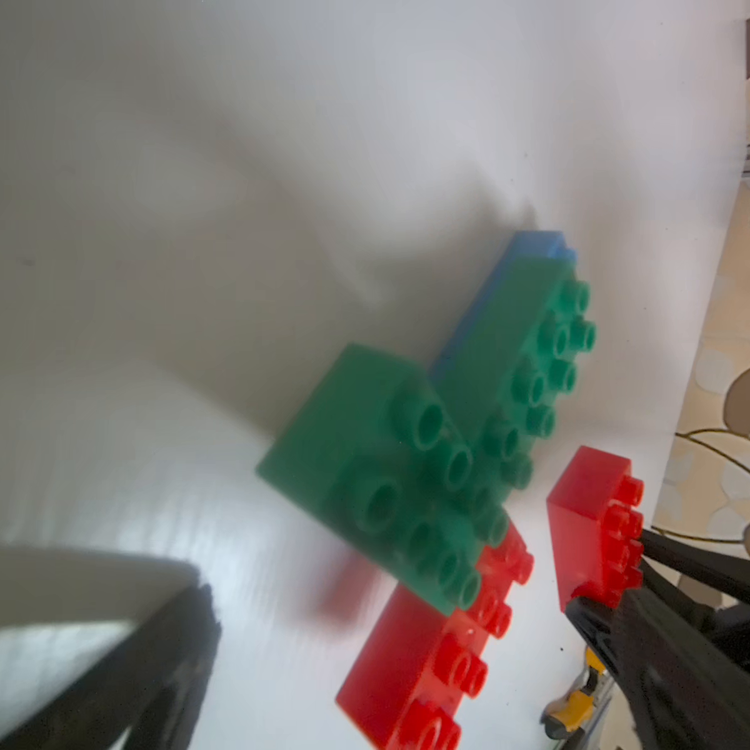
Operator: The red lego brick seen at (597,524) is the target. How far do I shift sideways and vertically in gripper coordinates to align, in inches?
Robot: right 2.6 in, down 1.0 in
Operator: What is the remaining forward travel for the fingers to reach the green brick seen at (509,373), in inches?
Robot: 1.5 in
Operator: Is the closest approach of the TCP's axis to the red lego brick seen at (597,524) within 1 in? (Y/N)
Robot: N
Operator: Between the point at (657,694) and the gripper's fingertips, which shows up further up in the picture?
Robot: the gripper's fingertips
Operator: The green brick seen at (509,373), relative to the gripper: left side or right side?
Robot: right
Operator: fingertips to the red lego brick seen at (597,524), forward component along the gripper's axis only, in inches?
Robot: 2.0 in
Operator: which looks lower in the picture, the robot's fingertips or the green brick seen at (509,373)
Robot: the robot's fingertips
